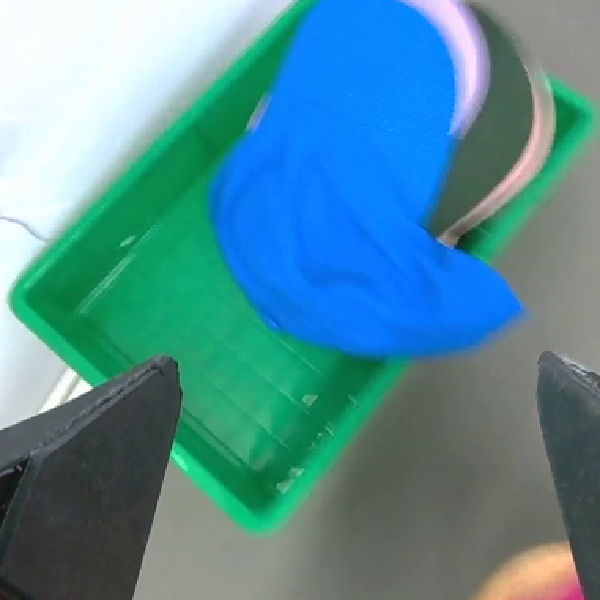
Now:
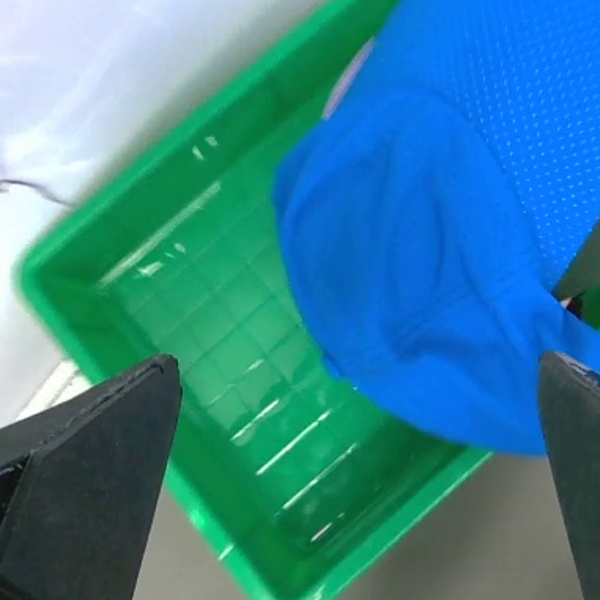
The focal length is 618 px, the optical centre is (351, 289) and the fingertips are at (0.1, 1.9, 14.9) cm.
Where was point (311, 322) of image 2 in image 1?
[256, 299]
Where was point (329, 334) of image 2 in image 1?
[274, 303]
